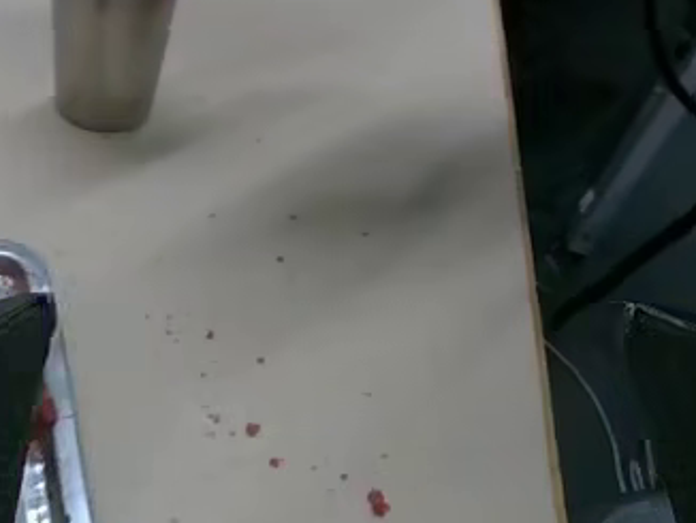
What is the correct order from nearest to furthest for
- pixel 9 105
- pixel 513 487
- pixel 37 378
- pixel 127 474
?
1. pixel 37 378
2. pixel 127 474
3. pixel 513 487
4. pixel 9 105

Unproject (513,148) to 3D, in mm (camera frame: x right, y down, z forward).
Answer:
(93, -65, 493)

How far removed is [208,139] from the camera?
0.417 metres

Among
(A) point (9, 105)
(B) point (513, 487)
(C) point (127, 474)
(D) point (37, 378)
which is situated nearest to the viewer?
(D) point (37, 378)

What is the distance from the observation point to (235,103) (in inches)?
17.65

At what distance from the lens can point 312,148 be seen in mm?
437

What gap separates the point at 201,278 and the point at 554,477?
158 mm

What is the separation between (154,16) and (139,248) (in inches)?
4.19

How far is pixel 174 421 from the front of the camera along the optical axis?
0.286 meters

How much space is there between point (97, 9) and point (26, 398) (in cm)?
30.4

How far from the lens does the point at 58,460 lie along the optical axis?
25.5 cm

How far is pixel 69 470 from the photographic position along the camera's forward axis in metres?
0.253

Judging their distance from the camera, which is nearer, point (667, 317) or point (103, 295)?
point (667, 317)

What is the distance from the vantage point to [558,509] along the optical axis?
1.020 feet

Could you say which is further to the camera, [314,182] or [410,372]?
[314,182]

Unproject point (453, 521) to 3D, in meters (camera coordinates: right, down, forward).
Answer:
(0.036, 0.090, 0.292)

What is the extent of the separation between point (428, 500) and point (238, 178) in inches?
7.14

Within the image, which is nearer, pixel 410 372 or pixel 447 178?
pixel 410 372

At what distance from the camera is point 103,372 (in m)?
0.290

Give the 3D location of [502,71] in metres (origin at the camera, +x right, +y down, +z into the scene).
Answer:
(0.099, -0.123, 0.558)

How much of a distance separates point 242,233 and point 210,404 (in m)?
0.098

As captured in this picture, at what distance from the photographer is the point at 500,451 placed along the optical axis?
322 millimetres

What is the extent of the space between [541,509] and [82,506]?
0.162 metres
